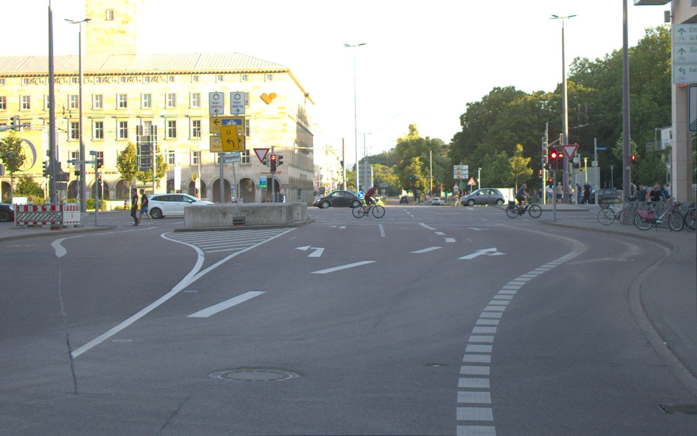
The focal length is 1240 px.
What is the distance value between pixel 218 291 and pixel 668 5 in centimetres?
4620

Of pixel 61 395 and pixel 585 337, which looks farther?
pixel 585 337

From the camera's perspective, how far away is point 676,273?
20546 millimetres

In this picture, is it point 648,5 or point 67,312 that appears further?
point 648,5

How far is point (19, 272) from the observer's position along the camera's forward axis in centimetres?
2213

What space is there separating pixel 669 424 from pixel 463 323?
5.85 meters

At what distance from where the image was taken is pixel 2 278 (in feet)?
67.7

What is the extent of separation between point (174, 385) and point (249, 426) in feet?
6.04

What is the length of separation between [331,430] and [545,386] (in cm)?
263

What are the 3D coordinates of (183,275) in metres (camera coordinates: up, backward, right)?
(-1.01, -20.34, -2.67)

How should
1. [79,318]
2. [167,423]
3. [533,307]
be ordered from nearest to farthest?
[167,423]
[79,318]
[533,307]

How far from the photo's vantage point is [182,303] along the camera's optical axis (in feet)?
53.2

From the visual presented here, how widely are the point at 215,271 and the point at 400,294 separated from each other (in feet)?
14.8

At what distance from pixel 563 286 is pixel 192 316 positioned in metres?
6.36

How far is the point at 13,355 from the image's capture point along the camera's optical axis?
1201 centimetres

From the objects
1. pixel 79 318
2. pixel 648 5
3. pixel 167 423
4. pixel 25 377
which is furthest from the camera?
pixel 648 5

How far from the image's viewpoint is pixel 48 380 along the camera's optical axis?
10.4 meters

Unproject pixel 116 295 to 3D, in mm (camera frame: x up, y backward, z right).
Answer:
(-1145, -17407, -3210)

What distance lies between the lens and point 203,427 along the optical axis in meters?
8.41

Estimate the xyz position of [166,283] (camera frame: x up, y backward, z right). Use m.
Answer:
(-1.06, -18.94, -2.74)

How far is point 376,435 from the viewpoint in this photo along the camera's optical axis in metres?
8.17

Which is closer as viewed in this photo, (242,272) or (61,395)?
(61,395)

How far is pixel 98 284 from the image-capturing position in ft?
62.7
